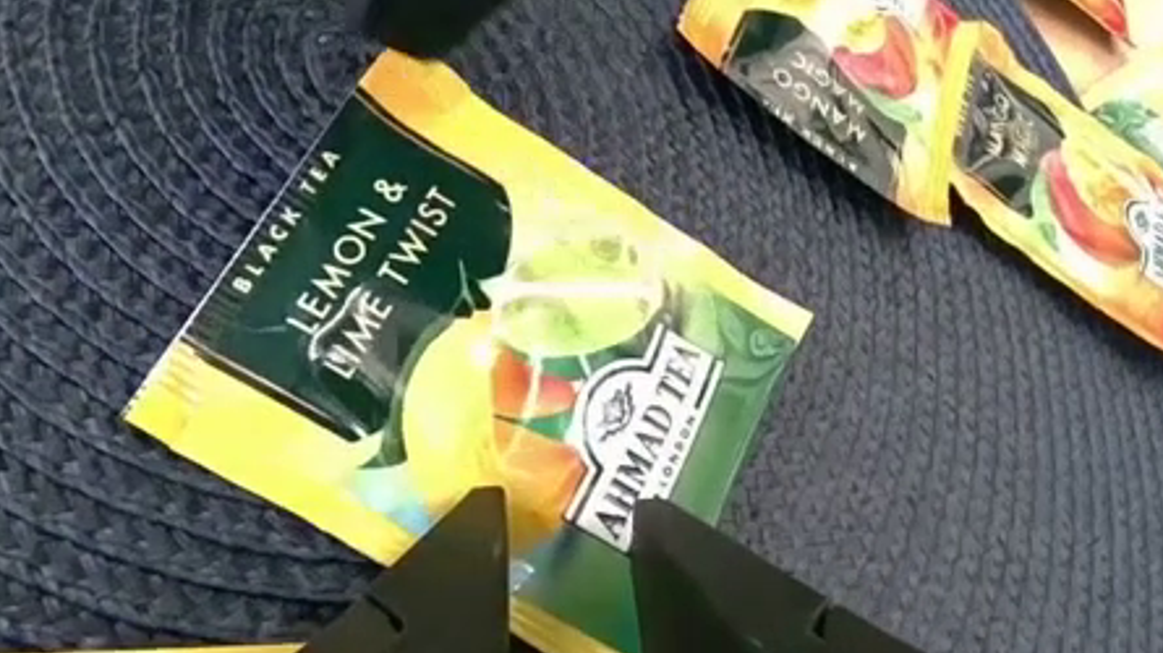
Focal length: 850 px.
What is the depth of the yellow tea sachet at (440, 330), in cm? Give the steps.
Physical size ≈ 7.4 cm
Opposite edges: (257, 230), (727, 487)
Apparent size = sqrt((727 - 257)^2 + (487 - 230)^2) = 536 px
Distance = focal length * physical size / apparent size = 850 * 7.4 / 536 = 11.7 cm
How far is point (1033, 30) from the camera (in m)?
0.217
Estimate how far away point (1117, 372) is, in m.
0.181
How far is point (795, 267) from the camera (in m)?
0.150
